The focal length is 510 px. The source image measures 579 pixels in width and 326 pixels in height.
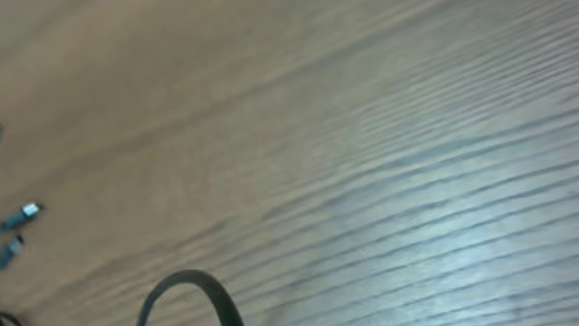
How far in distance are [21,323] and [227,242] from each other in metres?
0.229

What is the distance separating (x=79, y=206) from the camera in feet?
1.406

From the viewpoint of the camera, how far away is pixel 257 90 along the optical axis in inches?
14.52

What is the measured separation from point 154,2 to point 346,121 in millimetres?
213

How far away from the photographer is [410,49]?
1.065 ft

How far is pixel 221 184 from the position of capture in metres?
0.367

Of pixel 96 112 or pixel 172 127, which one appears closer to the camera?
pixel 172 127

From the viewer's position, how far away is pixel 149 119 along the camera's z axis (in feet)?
1.347

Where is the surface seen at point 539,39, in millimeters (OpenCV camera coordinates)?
(138, -68, 293)

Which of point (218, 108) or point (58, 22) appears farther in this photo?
point (58, 22)

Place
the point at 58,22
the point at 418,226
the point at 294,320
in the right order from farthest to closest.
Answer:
1. the point at 58,22
2. the point at 294,320
3. the point at 418,226

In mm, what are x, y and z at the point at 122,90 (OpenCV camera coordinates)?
(-144, -62, 430)

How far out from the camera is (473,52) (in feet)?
1.008

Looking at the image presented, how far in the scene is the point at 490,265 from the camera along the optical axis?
0.919 ft

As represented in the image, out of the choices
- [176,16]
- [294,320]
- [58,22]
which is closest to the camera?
[294,320]

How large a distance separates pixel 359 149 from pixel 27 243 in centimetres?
32.1

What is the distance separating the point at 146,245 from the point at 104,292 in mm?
57

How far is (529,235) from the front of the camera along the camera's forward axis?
0.902ft

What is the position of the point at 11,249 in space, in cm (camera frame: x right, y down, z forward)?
(-26.2, 8.2, 45.7)

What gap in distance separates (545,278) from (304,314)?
13.8 cm

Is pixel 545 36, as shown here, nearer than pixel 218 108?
Yes

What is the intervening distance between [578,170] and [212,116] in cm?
23.9

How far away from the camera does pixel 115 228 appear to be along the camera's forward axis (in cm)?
40.5
